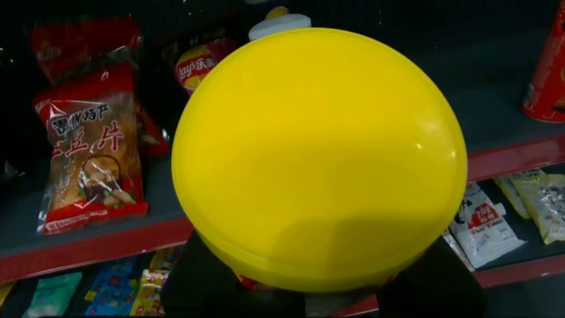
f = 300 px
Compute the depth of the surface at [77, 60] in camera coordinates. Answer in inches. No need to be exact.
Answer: 22 inches.
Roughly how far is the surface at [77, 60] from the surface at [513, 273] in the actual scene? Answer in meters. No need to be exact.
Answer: 1.04 meters.
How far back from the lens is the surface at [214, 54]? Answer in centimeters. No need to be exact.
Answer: 52 centimeters.
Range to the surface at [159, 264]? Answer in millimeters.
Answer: 843 millimeters.
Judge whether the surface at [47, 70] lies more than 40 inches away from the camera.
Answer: No.
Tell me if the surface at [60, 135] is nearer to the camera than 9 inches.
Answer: No.
